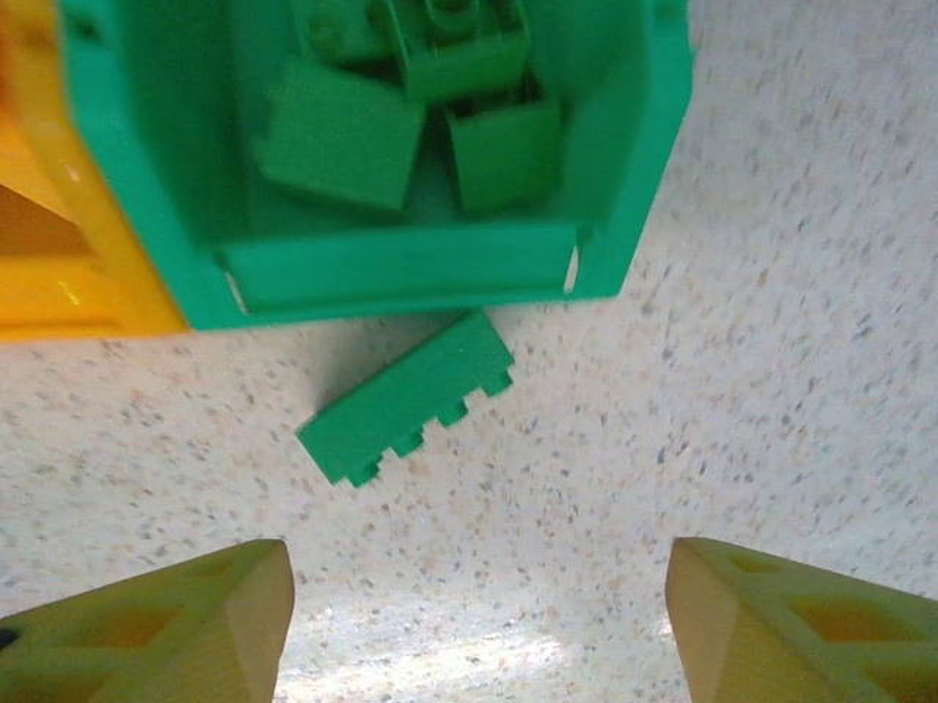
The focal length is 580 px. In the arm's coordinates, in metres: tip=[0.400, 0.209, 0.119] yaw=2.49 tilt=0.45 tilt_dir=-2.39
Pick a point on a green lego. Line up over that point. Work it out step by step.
Green lego: at (425, 387)
Spot straight below the gripper: (454, 455)
Error right in the image ~ -0.009 m
Error up in the image ~ 0.026 m
Image right, in the arm's axes = (cos(yaw), sin(yaw)) = (cos(2.49), sin(2.49)) = (-0.795, 0.606)
Image up, in the arm's axes = (-sin(yaw), cos(yaw)) = (-0.606, -0.795)
Move = error right * image right + error up * image up = -0.009 * (-0.795, 0.606) + 0.026 * (-0.606, -0.795) = (-0.009, -0.026) m
Target = tip + move = (0.400, 0.209) + (-0.009, -0.026) = (0.391, 0.183) m
Length of the move = sqrt((-0.009)**2 + (-0.026)**2) = 0.028 m
Lined up already (within 0.02 m)? 0.028 >= 0.02, so no
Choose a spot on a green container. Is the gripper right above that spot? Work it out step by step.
Green container: at (170, 76)
Spot straight below the gripper: (454, 455)
Error right in the image ~ -0.065 m
Error up in the image ~ 0.098 m
Image right, in the arm's axes = (cos(yaw), sin(yaw)) = (cos(2.49), sin(2.49)) = (-0.795, 0.606)
Image up, in the arm's axes = (-sin(yaw), cos(yaw)) = (-0.606, -0.795)
Move = error right * image right + error up * image up = -0.065 * (-0.795, 0.606) + 0.098 * (-0.606, -0.795) = (-0.008, -0.117) m
Target = tip + move = (0.400, 0.209) + (-0.008, -0.117) = (0.392, 0.092) m
Length of the move = sqrt((-0.008)**2 + (-0.117)**2) = 0.117 m
Lined up (within 0.02 m)? 0.117 >= 0.02, so no
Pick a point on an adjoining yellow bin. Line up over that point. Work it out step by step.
Adjoining yellow bin: at (79, 277)
Spot straight below the gripper: (454, 455)
Error right in the image ~ -0.094 m
Error up in the image ~ 0.056 m
Image right, in the arm's axes = (cos(yaw), sin(yaw)) = (cos(2.49), sin(2.49)) = (-0.795, 0.606)
Image up, in the arm's axes = (-sin(yaw), cos(yaw)) = (-0.606, -0.795)
Move = error right * image right + error up * image up = -0.094 * (-0.795, 0.606) + 0.056 * (-0.606, -0.795) = (0.041, -0.101) m
Target = tip + move = (0.400, 0.209) + (0.041, -0.101) = (0.441, 0.108) m
Length of the move = sqrt(0.041**2 + (-0.101)**2) = 0.109 m
Lined up already (within 0.02 m)? 0.109 >= 0.02, so no
